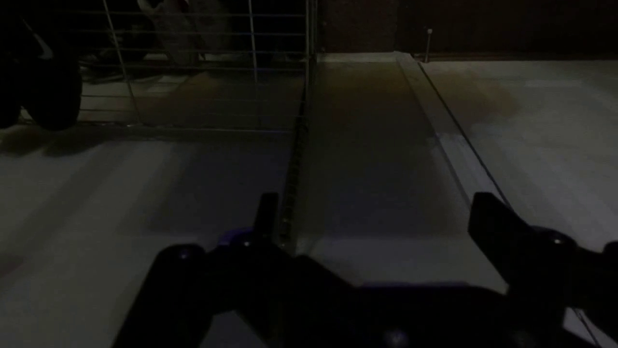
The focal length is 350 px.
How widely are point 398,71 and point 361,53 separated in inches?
8.23

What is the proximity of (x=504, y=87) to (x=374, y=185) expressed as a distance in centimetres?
61.9

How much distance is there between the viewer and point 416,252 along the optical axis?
456mm

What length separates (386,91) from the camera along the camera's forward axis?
0.952 meters

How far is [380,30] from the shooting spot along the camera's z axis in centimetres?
121.0

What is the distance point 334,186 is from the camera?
0.581 m

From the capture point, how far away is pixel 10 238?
48.5 cm

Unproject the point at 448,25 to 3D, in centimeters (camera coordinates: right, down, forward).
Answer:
(45.7, -50.1, 118.3)

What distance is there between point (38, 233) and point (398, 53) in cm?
113.9

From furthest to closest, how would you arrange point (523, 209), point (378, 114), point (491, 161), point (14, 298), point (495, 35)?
point (495, 35), point (378, 114), point (491, 161), point (523, 209), point (14, 298)

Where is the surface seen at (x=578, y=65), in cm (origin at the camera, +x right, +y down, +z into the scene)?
(84.1, -34.5, 111.8)

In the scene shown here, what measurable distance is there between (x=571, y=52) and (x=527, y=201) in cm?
98.3

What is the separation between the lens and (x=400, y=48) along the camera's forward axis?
123.3 centimetres

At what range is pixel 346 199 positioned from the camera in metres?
0.551

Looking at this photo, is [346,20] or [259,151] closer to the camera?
[259,151]

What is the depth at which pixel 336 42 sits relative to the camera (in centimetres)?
123.9

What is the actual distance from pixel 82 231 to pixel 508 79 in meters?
1.084

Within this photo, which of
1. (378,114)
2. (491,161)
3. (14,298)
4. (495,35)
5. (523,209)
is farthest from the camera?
(495,35)

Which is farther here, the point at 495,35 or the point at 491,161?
the point at 495,35

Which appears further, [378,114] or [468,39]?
[468,39]

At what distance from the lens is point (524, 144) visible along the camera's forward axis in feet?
2.279

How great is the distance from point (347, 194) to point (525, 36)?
3.392 feet

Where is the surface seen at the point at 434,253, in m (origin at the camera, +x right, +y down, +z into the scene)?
(0.158, 0.100, 0.456)
